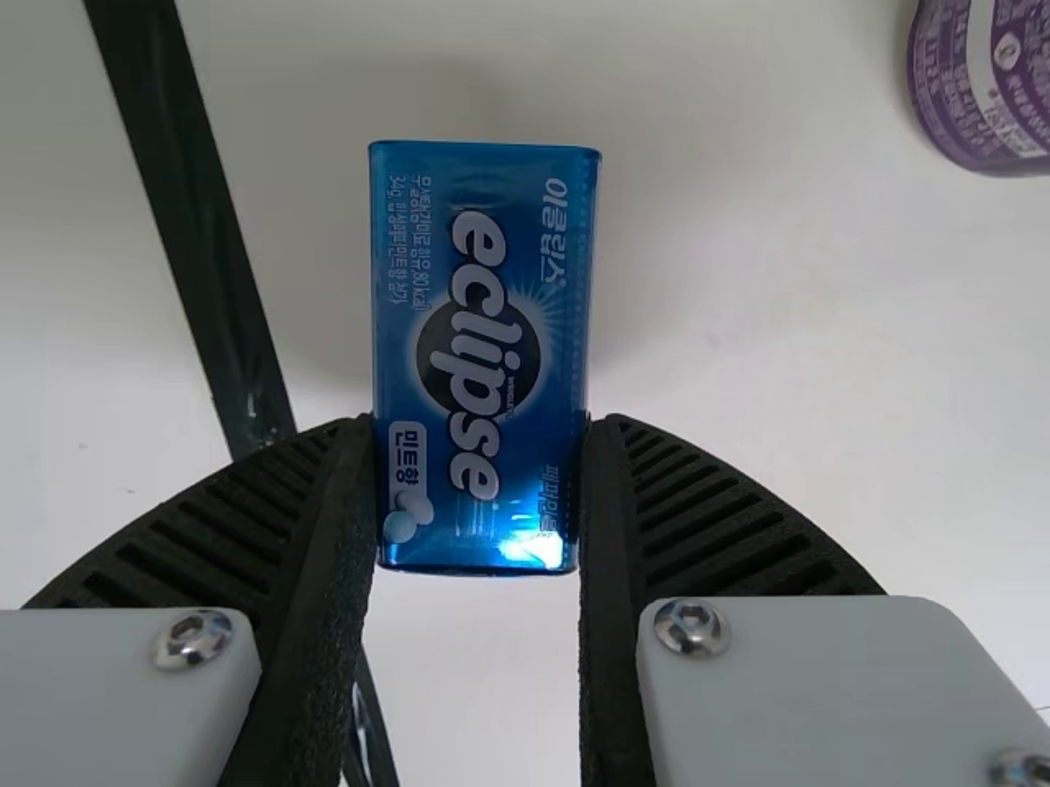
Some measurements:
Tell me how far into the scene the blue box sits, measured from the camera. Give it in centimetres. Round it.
Roughly 10cm from the viewpoint.
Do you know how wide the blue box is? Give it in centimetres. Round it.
Around 3cm, I'd say.
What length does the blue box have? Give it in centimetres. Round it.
Looks like 7cm.
